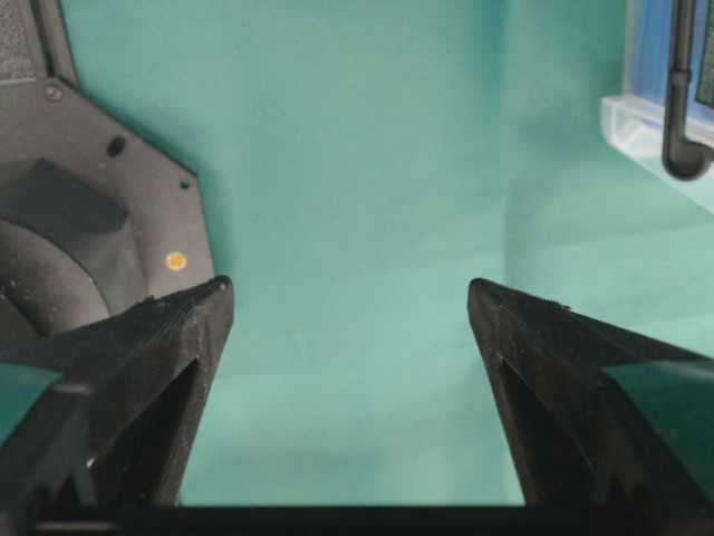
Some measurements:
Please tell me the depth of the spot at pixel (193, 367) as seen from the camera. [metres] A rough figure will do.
0.14 m.
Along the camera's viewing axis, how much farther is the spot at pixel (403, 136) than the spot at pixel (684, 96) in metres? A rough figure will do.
0.10 m.
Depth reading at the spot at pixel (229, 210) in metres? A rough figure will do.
0.43 m.
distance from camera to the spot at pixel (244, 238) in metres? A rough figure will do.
0.44 m.
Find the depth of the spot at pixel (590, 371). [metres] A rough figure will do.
0.10 m.
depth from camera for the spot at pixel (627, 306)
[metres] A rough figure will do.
0.49 m.
